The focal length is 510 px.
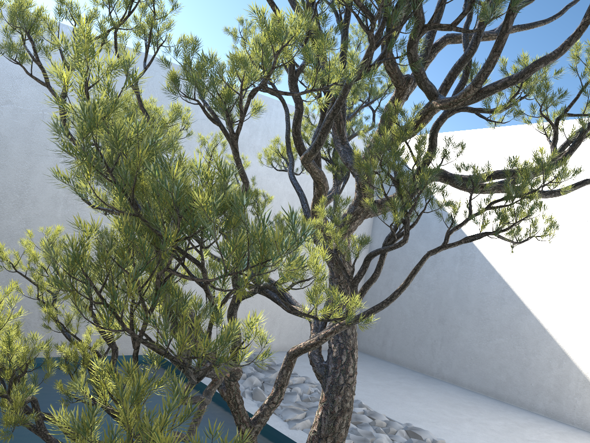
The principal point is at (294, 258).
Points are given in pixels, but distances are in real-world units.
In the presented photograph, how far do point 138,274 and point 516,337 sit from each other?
4888mm

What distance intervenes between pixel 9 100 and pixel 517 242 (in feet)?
12.8

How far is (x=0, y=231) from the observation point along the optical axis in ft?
13.2

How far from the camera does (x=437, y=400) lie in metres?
4.71

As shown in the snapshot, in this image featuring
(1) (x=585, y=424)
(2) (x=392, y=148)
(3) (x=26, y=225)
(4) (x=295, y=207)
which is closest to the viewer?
(2) (x=392, y=148)

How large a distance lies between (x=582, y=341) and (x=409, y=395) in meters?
1.59

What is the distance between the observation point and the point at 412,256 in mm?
6041

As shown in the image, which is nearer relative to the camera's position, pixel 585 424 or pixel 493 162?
pixel 585 424

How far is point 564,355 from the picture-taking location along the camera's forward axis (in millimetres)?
4608

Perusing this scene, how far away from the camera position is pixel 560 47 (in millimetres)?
1369

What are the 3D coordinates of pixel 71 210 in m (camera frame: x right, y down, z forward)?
(-1.90, -0.41, 4.33)

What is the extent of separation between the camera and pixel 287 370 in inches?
80.7

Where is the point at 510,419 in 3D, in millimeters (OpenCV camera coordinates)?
(1869, 1398, 4426)

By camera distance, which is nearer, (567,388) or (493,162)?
(567,388)

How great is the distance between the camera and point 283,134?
558 cm

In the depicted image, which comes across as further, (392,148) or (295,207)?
(295,207)

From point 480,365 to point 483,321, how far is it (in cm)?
46

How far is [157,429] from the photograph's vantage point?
628 millimetres

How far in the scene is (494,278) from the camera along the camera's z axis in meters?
5.20

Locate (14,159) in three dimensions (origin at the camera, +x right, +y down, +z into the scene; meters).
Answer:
(-2.22, -0.78, 4.03)

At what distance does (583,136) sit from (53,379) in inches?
152

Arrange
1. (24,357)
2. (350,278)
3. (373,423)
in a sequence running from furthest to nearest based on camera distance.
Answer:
1. (373,423)
2. (350,278)
3. (24,357)

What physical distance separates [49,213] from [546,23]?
12.4 feet
